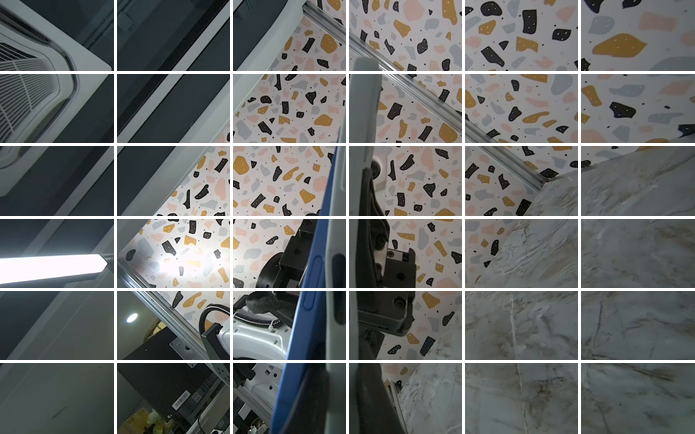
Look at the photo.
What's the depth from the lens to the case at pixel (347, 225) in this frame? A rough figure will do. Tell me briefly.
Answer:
0.09 m from the camera.
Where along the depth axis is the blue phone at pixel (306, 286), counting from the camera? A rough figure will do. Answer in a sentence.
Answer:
That's 0.09 m.
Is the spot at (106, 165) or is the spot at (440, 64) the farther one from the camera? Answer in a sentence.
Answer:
I think the spot at (106, 165).
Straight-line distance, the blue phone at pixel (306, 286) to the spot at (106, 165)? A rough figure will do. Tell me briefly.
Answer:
Just about 2.32 m.
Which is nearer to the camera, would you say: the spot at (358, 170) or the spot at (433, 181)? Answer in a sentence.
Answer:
The spot at (358, 170) is nearer.
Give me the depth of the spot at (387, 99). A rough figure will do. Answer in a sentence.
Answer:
Its depth is about 0.82 m.
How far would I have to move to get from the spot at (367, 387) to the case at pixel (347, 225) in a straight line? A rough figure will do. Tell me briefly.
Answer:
0.05 m
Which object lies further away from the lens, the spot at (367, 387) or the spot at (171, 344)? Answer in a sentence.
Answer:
The spot at (171, 344) is deeper.
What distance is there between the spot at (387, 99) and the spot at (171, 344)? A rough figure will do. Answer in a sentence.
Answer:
I'd say 1.08 m.
